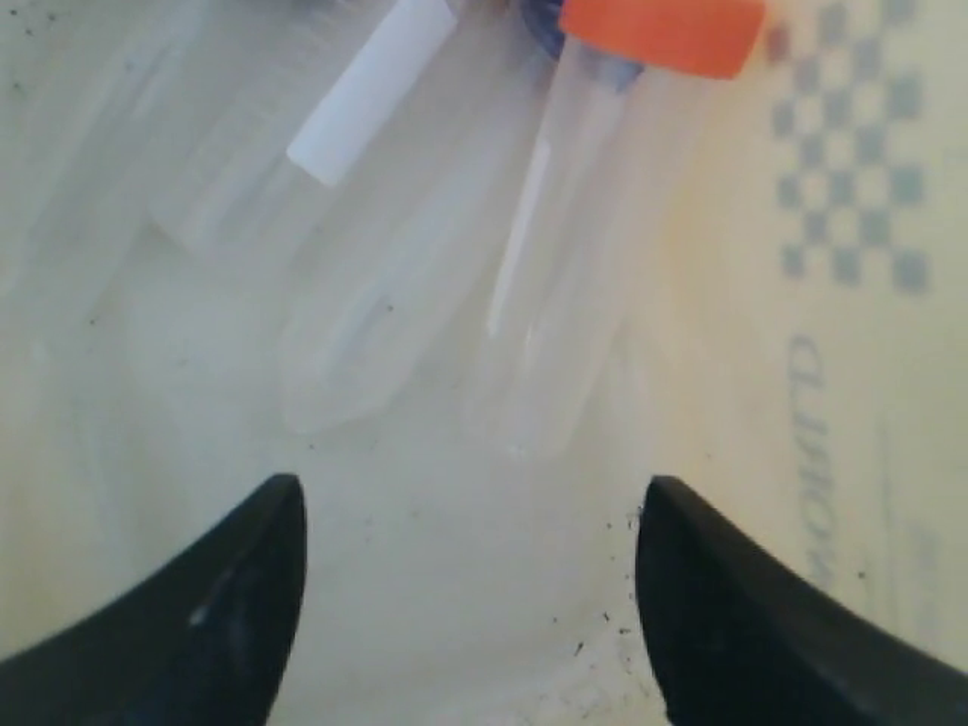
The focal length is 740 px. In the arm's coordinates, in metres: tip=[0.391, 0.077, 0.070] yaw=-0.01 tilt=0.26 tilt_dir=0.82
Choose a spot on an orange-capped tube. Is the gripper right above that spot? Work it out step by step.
Orange-capped tube: at (536, 347)
Going straight down, the gripper lands at: (426, 410)
Gap right in the image ≈ 0.028 m
Gap up in the image ≈ 0.016 m
Image right, in the arm's axes = (cos(yaw), sin(yaw)) = (cos(-0.01), sin(-0.01)) = (1.000, -0.010)
Image up, in the arm's axes = (-sin(yaw), cos(yaw)) = (0.010, 1.000)
Move = gap right × image right + gap up × image up = 0.028 × (1.000, -0.010) + 0.016 × (0.010, 1.000) = (0.028, 0.016) m
Target = tip + move = (0.391, 0.077) + (0.028, 0.016) = (0.419, 0.093) m
Distance to move = √(0.028² + 0.016²) = 0.032 m
Lined up (within 0.02 m)? 0.032 ≥ 0.02, so no
